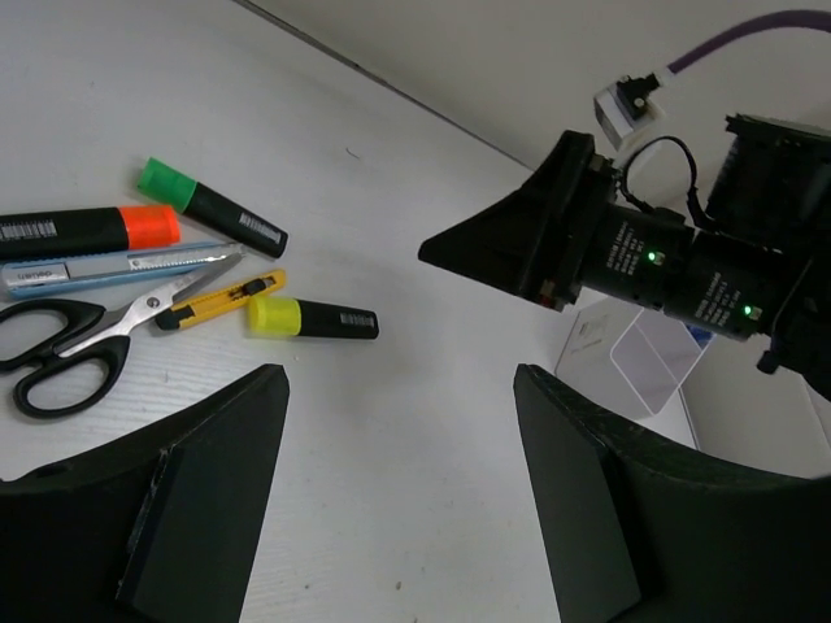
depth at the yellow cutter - 33 cm
